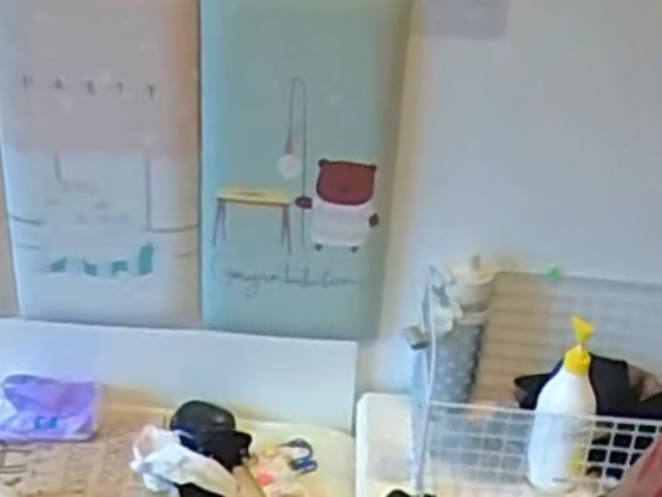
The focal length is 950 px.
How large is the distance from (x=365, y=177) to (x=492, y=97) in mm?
285

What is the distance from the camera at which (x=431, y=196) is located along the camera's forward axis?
53.81 inches

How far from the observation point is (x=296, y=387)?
1.357 m

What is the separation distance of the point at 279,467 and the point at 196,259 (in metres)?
0.298

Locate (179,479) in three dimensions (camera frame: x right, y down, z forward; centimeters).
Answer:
(-18.8, 28.7, 118.4)

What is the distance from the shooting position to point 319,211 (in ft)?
3.952

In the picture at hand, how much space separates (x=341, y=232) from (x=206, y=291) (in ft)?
0.679

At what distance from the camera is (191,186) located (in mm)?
1205

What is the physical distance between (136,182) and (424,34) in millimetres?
405

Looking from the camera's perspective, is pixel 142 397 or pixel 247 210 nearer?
pixel 247 210

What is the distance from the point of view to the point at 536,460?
1154 millimetres

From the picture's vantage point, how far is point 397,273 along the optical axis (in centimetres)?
132.5

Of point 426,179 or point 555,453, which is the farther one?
point 426,179

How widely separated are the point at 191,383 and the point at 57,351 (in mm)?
192

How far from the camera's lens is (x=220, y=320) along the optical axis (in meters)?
1.306

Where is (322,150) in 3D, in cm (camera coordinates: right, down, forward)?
(-1.1, -13.5, 131.3)

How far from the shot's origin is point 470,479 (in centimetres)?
116.4

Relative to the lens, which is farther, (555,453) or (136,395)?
(136,395)

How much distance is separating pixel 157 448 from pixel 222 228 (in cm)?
29.7

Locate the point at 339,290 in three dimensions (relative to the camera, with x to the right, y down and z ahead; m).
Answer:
(0.012, 0.056, 1.274)

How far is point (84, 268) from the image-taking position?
1.285 m
